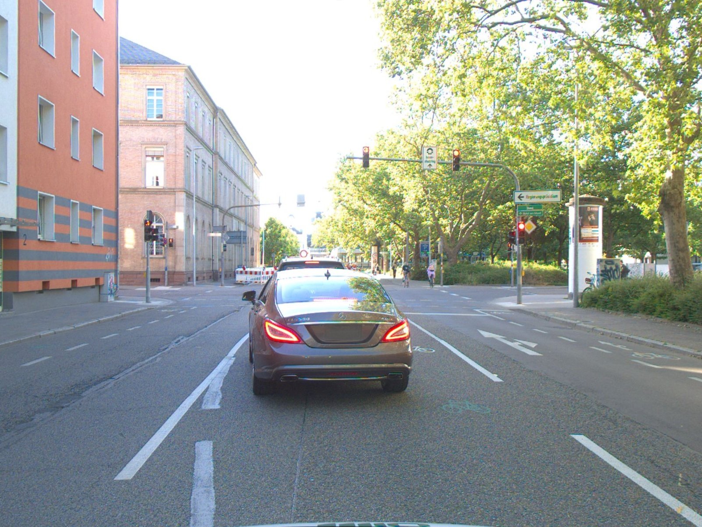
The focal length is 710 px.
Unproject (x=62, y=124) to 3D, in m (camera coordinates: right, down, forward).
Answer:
(-9.34, -4.27, 22.67)

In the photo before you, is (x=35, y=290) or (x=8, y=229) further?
(x=35, y=290)

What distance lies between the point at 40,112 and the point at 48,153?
1.42 metres

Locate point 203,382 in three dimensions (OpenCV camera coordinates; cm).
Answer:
(-193, 149, 927)

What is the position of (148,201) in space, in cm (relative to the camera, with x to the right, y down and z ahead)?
(-1320, -385, 4573)

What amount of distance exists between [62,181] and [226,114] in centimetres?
3818

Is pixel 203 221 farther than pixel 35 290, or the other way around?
pixel 203 221

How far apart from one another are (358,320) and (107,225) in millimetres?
22250

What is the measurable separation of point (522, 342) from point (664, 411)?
262 inches

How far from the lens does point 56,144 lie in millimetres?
22225

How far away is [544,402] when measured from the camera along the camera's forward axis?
8.07 meters

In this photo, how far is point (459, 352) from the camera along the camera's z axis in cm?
1252

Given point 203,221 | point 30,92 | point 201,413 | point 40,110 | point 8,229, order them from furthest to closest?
point 203,221, point 40,110, point 30,92, point 8,229, point 201,413

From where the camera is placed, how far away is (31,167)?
20279 millimetres

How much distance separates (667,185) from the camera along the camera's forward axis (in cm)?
1915

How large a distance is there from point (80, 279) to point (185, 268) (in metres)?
21.6

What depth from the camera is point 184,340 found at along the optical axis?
14.7 m

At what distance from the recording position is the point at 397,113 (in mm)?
49340

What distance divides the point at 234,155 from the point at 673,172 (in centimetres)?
5562

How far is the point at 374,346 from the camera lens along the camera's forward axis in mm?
7571

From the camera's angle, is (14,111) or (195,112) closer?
(14,111)

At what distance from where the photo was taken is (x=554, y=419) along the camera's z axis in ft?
23.6

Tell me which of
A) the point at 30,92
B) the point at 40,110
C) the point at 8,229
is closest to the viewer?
the point at 8,229
